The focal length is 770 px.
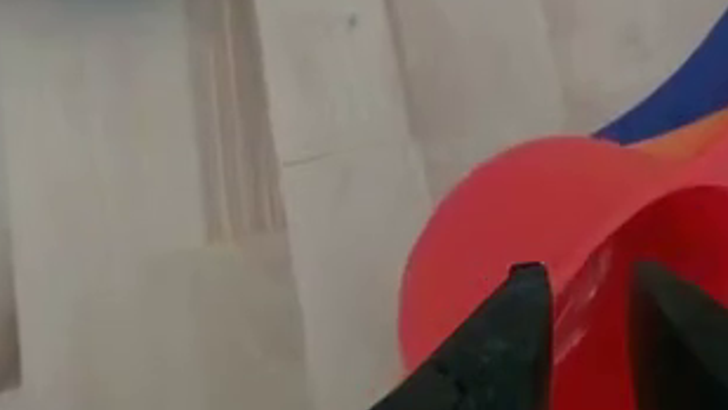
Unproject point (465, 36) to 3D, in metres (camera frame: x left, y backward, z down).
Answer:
(-0.032, -0.236, -0.053)

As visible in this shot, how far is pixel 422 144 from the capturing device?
0.774 feet

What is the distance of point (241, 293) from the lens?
247mm

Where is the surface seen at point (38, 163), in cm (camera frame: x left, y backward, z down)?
(10.4, -27.4, -1.4)

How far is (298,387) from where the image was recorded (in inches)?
9.37

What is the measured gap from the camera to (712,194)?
4.93 inches

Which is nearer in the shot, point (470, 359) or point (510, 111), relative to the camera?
point (470, 359)

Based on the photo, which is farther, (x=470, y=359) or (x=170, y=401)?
(x=170, y=401)

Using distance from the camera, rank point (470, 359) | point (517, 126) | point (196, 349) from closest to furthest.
point (470, 359) → point (517, 126) → point (196, 349)

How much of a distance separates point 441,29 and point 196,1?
84 mm

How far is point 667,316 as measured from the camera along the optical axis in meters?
0.081

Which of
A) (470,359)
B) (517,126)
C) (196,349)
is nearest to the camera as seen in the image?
(470,359)

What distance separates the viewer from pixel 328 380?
0.773 feet

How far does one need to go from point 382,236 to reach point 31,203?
11.9 cm

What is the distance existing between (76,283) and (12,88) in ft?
0.236

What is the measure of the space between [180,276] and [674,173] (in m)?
0.175

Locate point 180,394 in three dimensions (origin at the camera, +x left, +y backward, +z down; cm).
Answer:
(5.4, -24.9, 5.7)

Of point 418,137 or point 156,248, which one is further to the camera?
point 156,248

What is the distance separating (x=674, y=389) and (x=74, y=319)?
0.221m

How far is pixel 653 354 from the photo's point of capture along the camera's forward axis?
0.280 feet

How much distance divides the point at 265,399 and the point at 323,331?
0.027 meters

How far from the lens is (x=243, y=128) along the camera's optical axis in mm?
254

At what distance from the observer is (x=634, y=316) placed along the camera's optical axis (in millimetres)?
93
